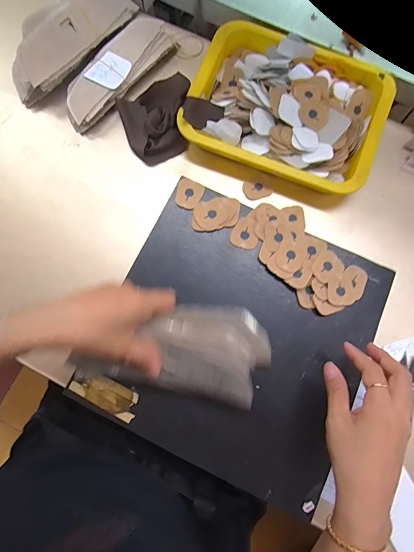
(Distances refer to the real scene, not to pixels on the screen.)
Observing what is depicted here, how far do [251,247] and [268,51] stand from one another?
0.290 m

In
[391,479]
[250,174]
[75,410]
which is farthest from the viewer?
[250,174]

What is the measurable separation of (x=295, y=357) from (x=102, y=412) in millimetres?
231

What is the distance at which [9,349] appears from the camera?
28.1cm

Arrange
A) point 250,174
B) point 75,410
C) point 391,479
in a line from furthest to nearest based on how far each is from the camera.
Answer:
point 250,174 → point 75,410 → point 391,479

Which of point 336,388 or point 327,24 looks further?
point 327,24

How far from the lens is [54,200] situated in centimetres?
46.1

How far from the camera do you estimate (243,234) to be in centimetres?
42.4

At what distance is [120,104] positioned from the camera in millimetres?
477

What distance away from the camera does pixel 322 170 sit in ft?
1.443

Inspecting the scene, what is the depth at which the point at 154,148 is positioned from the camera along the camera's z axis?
460 millimetres

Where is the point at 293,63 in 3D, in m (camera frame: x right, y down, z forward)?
(0.121, -0.295, 0.469)

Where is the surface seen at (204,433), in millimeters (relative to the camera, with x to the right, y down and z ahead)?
(-3, 183, 392)

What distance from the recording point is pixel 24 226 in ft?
1.497

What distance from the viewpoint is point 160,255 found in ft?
1.385

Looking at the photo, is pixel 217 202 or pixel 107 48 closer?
pixel 217 202

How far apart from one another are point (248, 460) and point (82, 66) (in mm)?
557

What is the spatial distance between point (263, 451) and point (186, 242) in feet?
0.849

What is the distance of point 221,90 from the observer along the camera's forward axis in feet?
1.527

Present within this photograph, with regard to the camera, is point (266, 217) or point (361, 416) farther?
point (266, 217)

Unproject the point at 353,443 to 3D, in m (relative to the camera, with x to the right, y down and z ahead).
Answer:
(0.126, 0.144, 0.291)

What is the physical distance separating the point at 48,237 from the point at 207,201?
22.0 cm

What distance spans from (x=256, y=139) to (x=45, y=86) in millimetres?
296
